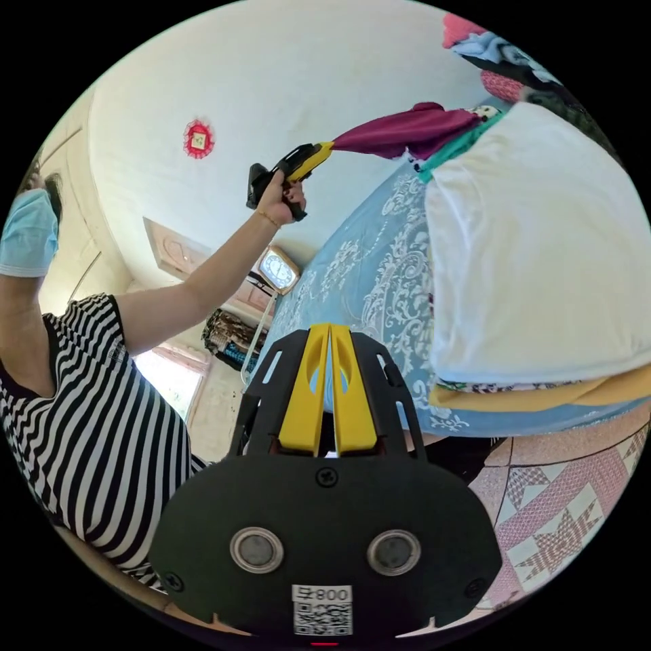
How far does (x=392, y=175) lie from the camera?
2.402 feet

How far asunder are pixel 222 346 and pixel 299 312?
7.648 ft

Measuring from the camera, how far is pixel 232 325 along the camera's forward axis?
2.76 meters

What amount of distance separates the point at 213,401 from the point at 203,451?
1.03m

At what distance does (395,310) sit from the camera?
1.203 feet

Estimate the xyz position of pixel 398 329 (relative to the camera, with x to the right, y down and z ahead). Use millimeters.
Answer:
(139, -3, 336)

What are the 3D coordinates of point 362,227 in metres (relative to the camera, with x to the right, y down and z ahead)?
(0.174, -0.462, 0.765)

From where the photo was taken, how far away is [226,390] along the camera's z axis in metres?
3.33

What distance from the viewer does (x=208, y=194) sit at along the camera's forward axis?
1049mm

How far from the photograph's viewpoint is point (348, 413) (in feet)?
0.23

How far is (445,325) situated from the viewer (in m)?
0.14

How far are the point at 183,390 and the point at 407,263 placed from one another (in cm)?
415.4

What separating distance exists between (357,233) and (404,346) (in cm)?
67.3

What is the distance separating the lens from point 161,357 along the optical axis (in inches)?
114.08

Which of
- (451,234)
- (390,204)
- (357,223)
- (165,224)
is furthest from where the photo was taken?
(165,224)

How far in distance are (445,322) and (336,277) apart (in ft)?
2.20

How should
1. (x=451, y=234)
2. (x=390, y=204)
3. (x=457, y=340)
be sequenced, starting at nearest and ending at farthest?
(x=457, y=340)
(x=451, y=234)
(x=390, y=204)

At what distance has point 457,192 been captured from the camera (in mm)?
179

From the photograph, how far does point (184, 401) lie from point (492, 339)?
13.992 feet

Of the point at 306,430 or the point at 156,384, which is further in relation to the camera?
the point at 156,384

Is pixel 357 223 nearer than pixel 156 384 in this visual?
Yes

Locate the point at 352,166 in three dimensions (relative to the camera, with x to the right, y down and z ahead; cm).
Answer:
(15.1, -85.8, 76.8)

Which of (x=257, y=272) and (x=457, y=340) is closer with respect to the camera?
(x=457, y=340)
